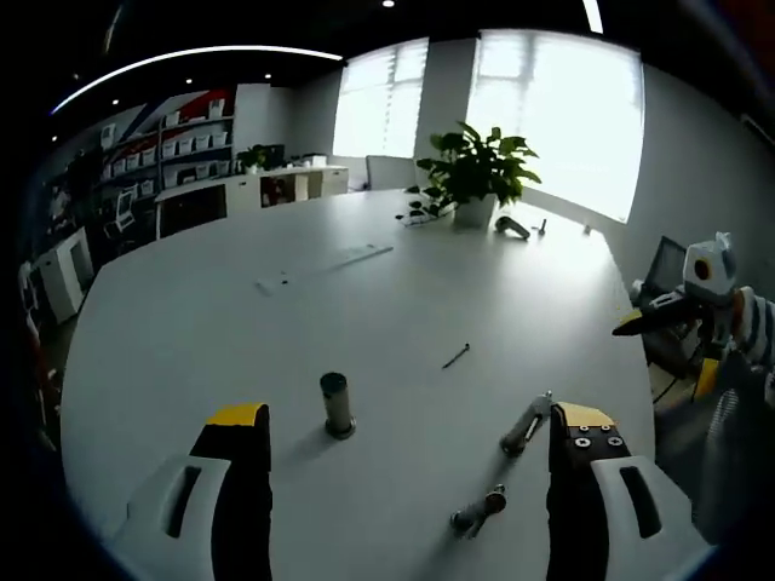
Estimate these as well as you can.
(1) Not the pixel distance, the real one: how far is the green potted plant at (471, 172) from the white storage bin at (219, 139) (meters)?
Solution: 4.866 m.
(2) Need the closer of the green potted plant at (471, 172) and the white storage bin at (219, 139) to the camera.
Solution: The green potted plant.
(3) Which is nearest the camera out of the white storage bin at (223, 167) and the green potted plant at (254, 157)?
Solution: The green potted plant.
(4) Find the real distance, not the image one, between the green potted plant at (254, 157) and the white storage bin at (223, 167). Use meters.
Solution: 2.035 m.
